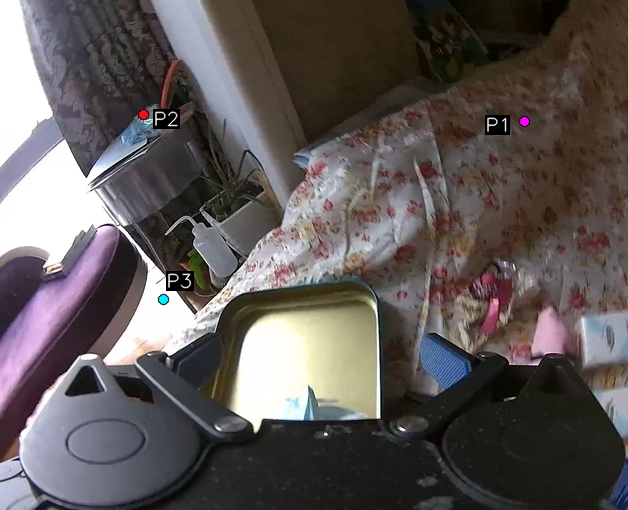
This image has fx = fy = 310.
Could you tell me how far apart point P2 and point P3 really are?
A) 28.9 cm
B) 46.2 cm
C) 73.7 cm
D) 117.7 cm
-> C)
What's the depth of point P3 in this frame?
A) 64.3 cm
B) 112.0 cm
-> B)
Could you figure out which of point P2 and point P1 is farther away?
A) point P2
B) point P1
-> A)
